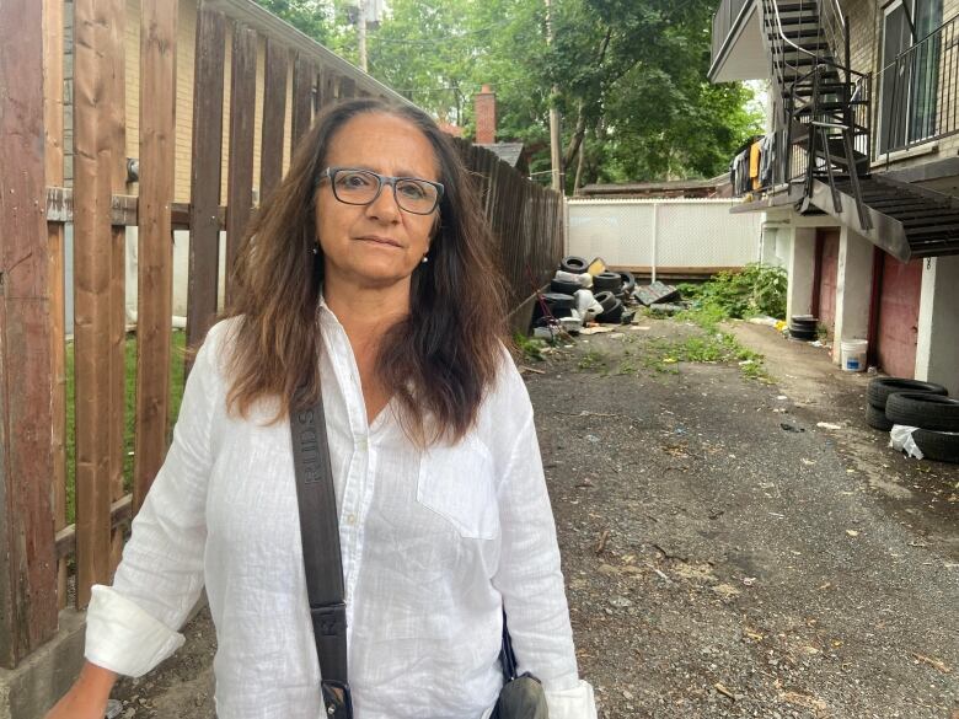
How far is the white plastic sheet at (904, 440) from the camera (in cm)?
655.9
